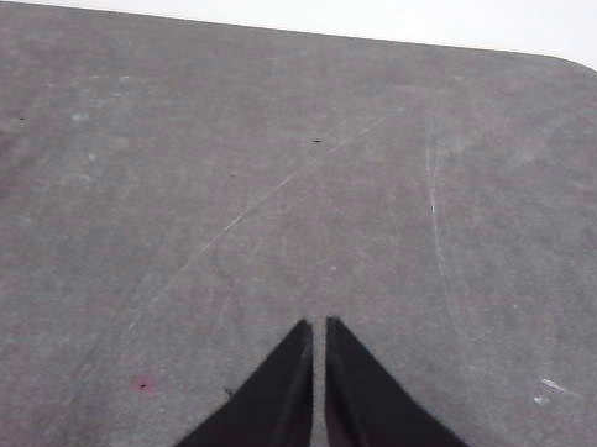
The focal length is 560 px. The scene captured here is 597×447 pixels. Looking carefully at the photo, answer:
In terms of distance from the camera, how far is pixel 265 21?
2.222 feet

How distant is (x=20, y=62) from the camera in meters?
0.509

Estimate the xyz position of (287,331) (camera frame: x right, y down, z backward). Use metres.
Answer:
(-0.005, 0.054, -0.280)

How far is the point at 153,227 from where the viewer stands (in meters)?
0.335

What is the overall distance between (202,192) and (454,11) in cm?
46.3

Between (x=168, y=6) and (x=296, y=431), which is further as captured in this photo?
(x=168, y=6)

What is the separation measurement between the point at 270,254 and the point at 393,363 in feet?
0.318

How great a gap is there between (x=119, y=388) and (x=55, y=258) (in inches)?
3.79

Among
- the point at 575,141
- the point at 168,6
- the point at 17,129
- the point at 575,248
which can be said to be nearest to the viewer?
the point at 575,248

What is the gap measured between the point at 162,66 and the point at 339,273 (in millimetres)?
324

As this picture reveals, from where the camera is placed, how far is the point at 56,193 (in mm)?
352

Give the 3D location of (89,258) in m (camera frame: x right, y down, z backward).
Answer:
(-0.113, 0.019, -0.307)

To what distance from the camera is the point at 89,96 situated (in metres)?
0.467

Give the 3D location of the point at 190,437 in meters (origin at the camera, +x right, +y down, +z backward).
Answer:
(-0.015, 0.030, -0.079)

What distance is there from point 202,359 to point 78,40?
435 millimetres

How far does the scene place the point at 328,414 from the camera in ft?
0.373

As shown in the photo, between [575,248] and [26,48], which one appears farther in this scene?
[26,48]

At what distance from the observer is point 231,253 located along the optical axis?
0.323 m

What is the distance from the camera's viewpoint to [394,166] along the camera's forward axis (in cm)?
43.0

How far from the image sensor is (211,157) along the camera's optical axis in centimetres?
40.9

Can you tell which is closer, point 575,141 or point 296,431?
point 296,431

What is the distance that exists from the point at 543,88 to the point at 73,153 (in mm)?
500

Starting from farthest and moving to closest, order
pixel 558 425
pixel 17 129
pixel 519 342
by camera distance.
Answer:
pixel 17 129
pixel 519 342
pixel 558 425
